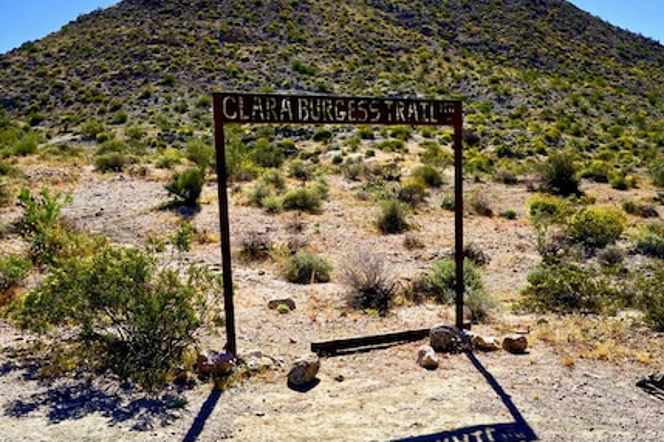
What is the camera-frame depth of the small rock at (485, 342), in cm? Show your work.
Edges: (469, 341), (500, 346)
Actual size parallel to the image plane ≈ 39.2 cm
Size in the image = sqrt((500 - 469)^2 + (346 - 341)^2) = 31 px
Focal length ≈ 610 px
Distance = focal length * actual size / size in the image = 610 * 39.2 / 31 = 771.4 cm
